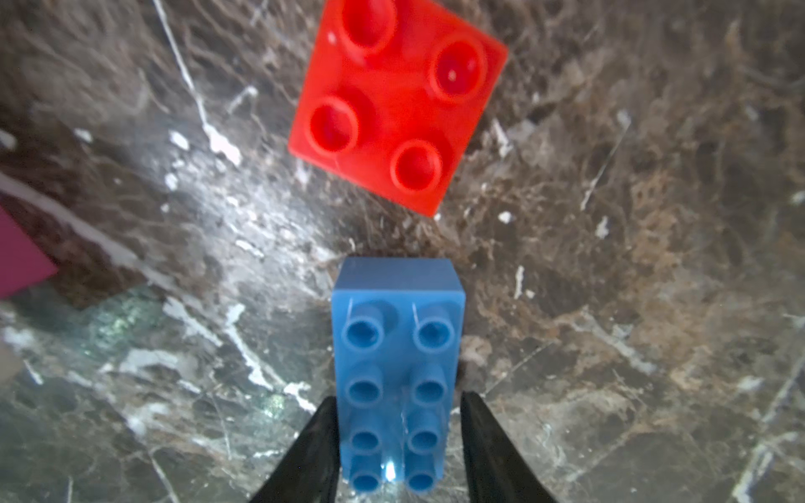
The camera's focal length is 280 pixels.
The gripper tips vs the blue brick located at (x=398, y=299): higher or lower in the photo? Lower
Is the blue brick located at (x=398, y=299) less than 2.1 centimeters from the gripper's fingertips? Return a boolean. False
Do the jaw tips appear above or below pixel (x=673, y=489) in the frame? Above
